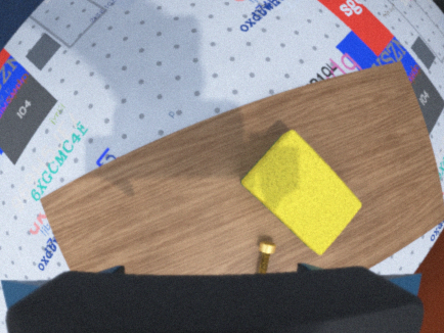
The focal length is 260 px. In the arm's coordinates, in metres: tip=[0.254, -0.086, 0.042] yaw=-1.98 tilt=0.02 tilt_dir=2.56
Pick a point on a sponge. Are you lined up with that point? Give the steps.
Sponge: at (302, 191)
Going straight down, the gripper lands at: (209, 237)
Gap right in the picture ~ 0.077 m
Gap up in the picture ~ 0.046 m
Picture right, in the arm's axes = (cos(yaw), sin(yaw)) = (cos(-1.98), sin(-1.98)) = (-0.398, -0.917)
Picture up, in the arm's axes = (-sin(yaw), cos(yaw)) = (0.917, -0.398)
Move = gap right * picture right + gap up * picture up = 0.077 * (-0.398, -0.917) + 0.046 * (0.917, -0.398) = (0.012, -0.089) m
New position = tip + move = (0.254, -0.086) + (0.012, -0.089) = (0.266, -0.175) m
Distance to move = sqrt(0.012**2 + (-0.089)**2) = 0.090 m
Lined up (within 0.02 m)? 0.090 >= 0.02, so no
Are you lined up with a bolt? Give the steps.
Bolt: at (265, 255)
Going straight down, the gripper lands at: (209, 237)
Gap right in the picture ~ 0.052 m
Gap up in the picture ~ -0.016 m
Picture right, in the arm's axes = (cos(yaw), sin(yaw)) = (cos(-1.98), sin(-1.98)) = (-0.398, -0.917)
Picture up, in the arm's axes = (-sin(yaw), cos(yaw)) = (0.917, -0.398)
Move = gap right * picture right + gap up * picture up = 0.052 * (-0.398, -0.917) + (-0.016) * (0.917, -0.398) = (-0.035, -0.041) m
New position = tip + move = (0.254, -0.086) + (-0.035, -0.041) = (0.219, -0.127) m
Distance to move = sqrt((-0.035)**2 + (-0.041)**2) = 0.054 m
Lined up (within 0.02 m)? 0.054 >= 0.02, so no
